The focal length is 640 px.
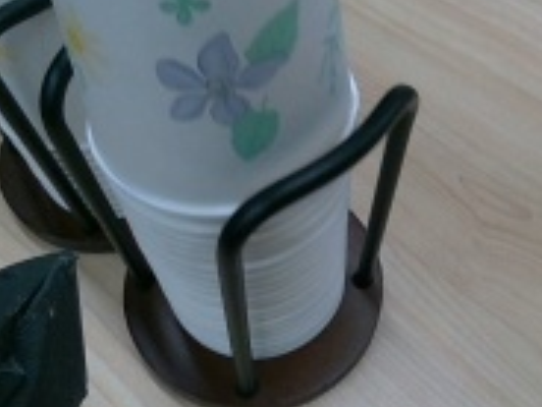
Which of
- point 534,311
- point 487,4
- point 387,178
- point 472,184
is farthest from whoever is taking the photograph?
point 487,4

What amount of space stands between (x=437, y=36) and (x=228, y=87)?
241 mm

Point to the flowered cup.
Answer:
[204,22]

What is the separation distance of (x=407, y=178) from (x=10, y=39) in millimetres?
178

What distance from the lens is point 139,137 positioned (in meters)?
0.15

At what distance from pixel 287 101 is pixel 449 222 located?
0.539 feet

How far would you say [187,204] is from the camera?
15.9 centimetres

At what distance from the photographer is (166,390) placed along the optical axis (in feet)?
0.83

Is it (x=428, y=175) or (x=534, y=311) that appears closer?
(x=534, y=311)

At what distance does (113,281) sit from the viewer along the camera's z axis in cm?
28.2

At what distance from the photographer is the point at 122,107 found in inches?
5.63

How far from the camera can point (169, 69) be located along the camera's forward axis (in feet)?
0.43

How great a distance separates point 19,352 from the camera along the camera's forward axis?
0.08 metres

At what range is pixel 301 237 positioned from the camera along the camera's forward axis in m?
0.18

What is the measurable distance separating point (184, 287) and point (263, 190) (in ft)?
0.22

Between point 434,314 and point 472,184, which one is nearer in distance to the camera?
point 434,314

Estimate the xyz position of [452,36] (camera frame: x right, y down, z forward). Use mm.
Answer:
(97, -88, 344)

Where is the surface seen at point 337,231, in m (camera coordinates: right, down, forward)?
(0.021, 0.009, 0.200)
